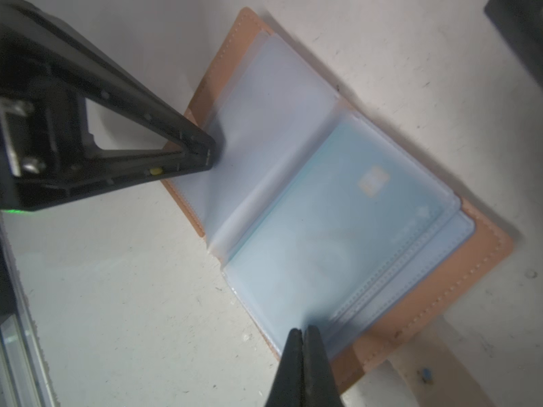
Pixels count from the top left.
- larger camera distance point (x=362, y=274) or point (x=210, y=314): point (x=210, y=314)
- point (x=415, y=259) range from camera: 8.9 centimeters
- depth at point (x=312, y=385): 6.2 centimeters
